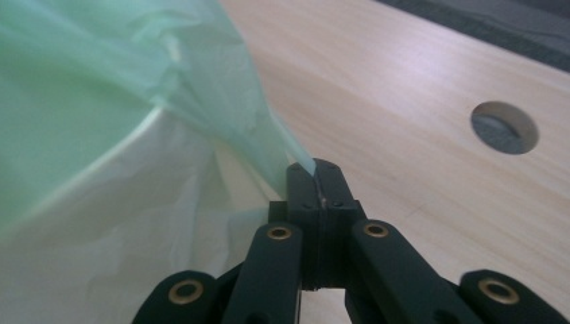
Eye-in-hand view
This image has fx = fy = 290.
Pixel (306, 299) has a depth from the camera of 176 mm.
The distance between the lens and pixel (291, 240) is 68 mm.
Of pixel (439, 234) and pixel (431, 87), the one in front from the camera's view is pixel (439, 234).
